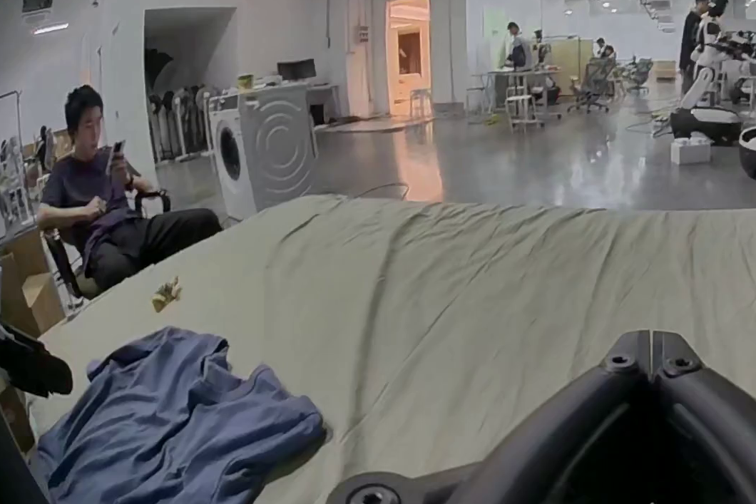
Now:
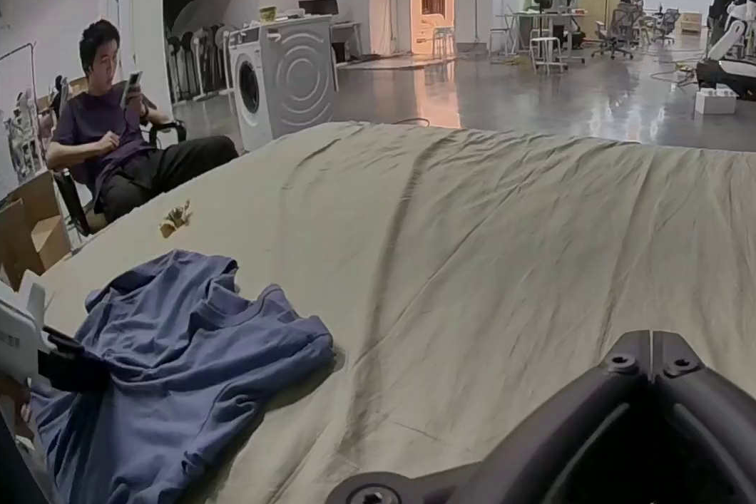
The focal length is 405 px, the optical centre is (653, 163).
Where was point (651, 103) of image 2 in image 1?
[630, 154]
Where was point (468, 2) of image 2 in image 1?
[444, 62]
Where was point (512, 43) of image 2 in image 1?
[489, 102]
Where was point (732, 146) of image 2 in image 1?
[702, 201]
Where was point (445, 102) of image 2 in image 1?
[425, 163]
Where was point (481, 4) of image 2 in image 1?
[457, 64]
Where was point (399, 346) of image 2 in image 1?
[380, 423]
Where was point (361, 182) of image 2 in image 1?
[340, 261]
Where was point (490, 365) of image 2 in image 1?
[462, 440]
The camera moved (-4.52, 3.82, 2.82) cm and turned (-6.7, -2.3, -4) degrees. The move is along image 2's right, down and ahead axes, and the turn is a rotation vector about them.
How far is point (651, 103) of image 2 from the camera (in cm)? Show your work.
Match in image 1: (630, 154)
Lens distortion: small
Without the rotation = (630, 154) rotated by (6.7, 2.3, 4) degrees = (648, 105)
Parallax in x = 648 - 651 = -3 px, too small to triangulate
Depth: about 376.0 cm
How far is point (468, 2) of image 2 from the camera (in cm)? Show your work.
Match in image 1: (444, 62)
Lens distortion: too large to triangulate
Depth: about 631.0 cm
